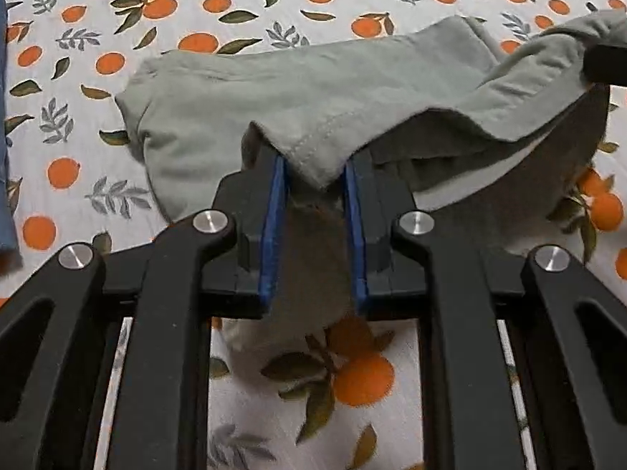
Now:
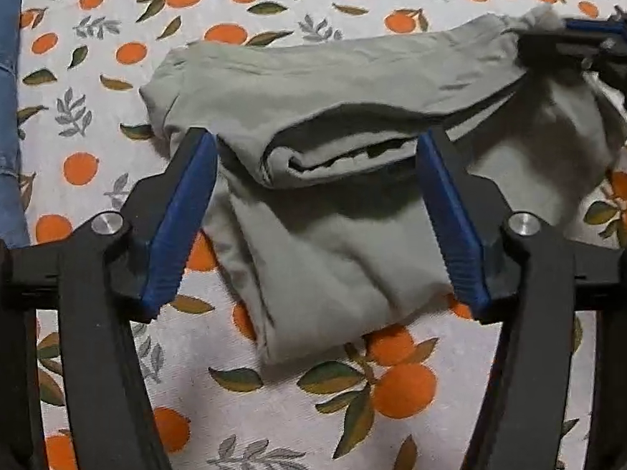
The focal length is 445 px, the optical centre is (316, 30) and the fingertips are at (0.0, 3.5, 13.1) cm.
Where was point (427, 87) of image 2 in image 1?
[392, 88]
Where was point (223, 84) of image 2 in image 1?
[193, 91]
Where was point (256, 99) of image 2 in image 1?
[224, 104]
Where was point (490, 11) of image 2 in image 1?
[457, 12]
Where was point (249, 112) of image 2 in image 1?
[217, 116]
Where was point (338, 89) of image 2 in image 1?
[304, 92]
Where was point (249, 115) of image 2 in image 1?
[216, 119]
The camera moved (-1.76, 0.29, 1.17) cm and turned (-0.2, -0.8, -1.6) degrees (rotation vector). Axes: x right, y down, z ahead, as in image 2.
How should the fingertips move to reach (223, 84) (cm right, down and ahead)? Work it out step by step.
In image 1: (193, 91)
Lens distortion: too large to triangulate
Depth ≈ 21.1 cm
Right of the camera = (x - centre x) * depth / focal length = (223 - 316) * 21.1 / 445 = -4.4 cm
Down from the camera = (y - centre y) * depth / focal length = (84 - 30) * 21.1 / 445 = 2.6 cm
Offset = (right, down, depth) - fingertips = (-4.4, 2.6, 21.1) - (0.0, 3.5, 13.1) = (-4.4, -0.9, 8.0) cm
Between the fingers? no
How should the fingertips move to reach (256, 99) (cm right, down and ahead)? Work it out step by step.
In image 1: (224, 104)
Lens distortion: too large to triangulate
Depth ≈ 20.1 cm
Right of the camera = (x - centre x) * depth / focal length = (256 - 316) * 20.1 / 445 = -2.7 cm
Down from the camera = (y - centre y) * depth / focal length = (99 - 30) * 20.1 / 445 = 3.1 cm
Offset = (right, down, depth) - fingertips = (-2.7, 3.1, 20.1) - (0.0, 3.5, 13.1) = (-2.7, -0.4, 7.0) cm
Between the fingers? no
